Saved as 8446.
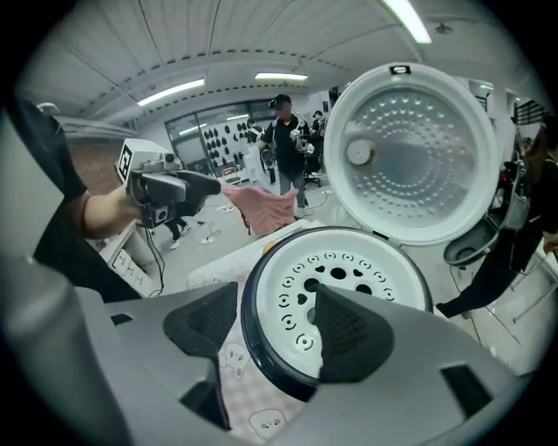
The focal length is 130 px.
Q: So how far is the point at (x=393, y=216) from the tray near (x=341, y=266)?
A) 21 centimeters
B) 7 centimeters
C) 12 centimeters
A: C
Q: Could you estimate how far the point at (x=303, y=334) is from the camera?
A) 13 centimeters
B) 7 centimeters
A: A
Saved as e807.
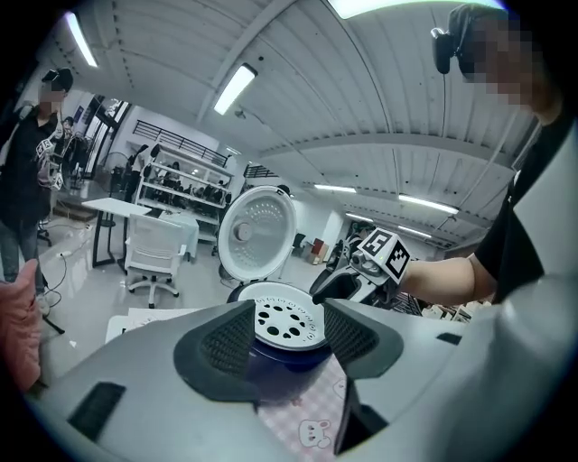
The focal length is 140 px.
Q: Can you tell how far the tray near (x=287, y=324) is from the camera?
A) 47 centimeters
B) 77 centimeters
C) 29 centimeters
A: C
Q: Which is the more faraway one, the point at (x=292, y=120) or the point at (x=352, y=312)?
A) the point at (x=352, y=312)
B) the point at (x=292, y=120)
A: B
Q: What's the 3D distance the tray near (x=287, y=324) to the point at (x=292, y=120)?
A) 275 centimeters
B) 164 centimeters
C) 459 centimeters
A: A
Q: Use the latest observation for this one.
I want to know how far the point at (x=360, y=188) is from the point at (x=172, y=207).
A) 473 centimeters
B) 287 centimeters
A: A
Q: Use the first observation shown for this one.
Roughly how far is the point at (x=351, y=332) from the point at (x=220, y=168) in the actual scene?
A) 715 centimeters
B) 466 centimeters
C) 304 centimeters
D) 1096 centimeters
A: B
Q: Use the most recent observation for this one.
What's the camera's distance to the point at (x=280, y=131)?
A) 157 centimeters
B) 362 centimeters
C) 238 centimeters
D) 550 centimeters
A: C
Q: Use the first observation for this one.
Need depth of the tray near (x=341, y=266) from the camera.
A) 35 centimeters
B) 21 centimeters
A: B
